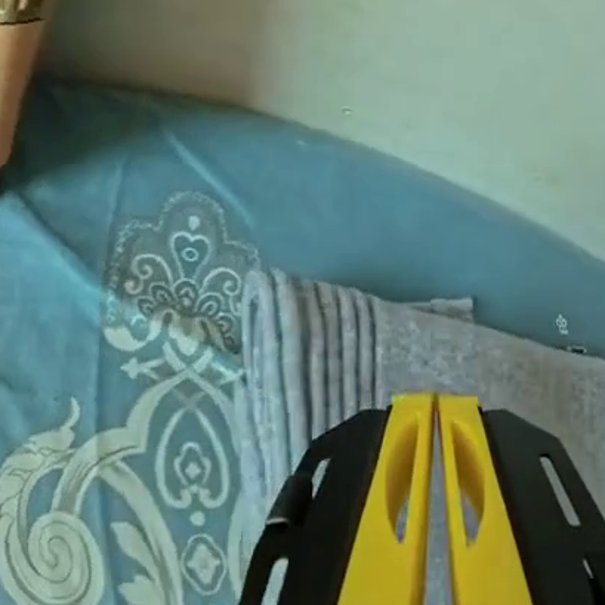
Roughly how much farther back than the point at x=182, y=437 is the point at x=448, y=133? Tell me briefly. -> 20.3 cm farther.
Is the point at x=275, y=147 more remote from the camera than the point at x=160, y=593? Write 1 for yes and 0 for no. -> 1
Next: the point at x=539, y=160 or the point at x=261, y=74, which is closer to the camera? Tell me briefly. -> Going with the point at x=261, y=74.
